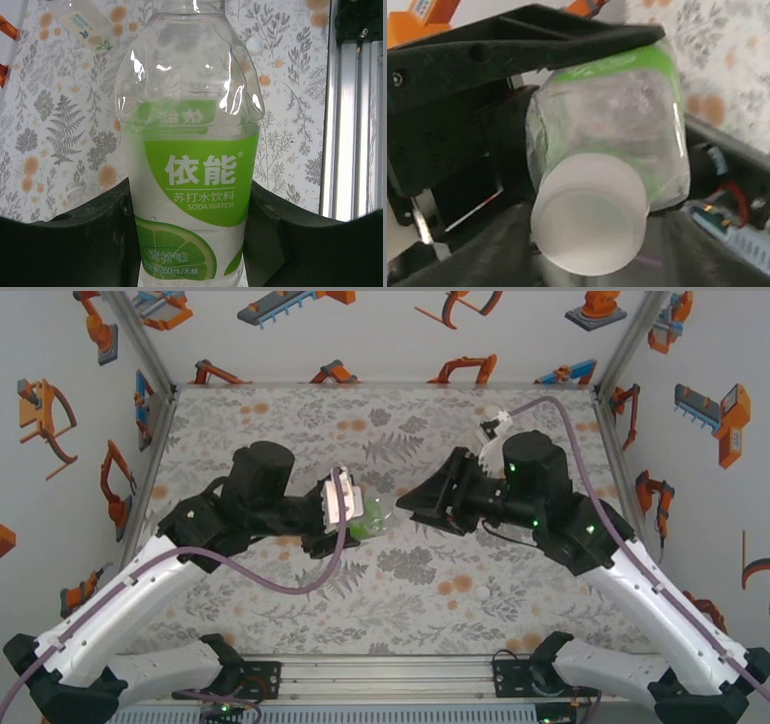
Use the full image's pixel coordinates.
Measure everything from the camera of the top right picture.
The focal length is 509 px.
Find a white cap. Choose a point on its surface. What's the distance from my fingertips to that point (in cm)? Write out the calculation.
Where the fingertips would meet: at (596, 217), depth: about 14.9 cm
White cap: at (587, 219), depth: about 13.5 cm
Ahead = object depth - fingertip depth = 13.5 - 14.9 = -1.4 cm
Right of the fingertips: about -0.2 cm
Down from the fingertips: about -0.1 cm
Total distance = sqrt(ahead^2 + right^2 + down^2) = sqrt((-1.4)^2 + (-0.2)^2 + (-0.1)^2) = 1.4 cm
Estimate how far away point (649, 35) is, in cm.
21.8
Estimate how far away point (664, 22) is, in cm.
68.9
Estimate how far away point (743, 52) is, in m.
0.562
